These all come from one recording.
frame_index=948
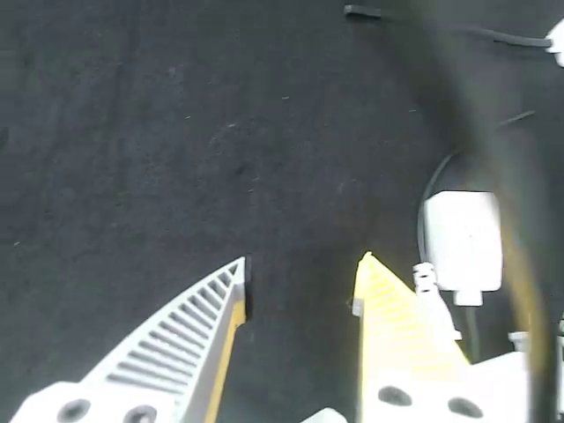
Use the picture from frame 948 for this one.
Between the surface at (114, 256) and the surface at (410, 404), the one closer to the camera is the surface at (410, 404).
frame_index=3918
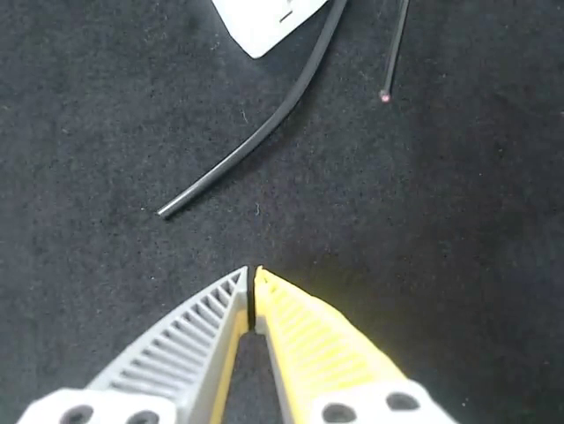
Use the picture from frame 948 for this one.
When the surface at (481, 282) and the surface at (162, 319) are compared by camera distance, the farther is the surface at (481, 282).
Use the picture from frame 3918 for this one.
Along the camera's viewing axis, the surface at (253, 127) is 160mm out.
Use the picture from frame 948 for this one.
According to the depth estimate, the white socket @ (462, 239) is 194mm from the camera.
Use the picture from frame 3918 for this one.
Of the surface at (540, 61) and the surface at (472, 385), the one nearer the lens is the surface at (472, 385).
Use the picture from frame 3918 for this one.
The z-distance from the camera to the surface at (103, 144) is 163mm.
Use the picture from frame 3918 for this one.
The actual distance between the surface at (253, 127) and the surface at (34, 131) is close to 91mm.
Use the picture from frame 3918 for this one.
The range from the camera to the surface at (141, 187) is 158mm.
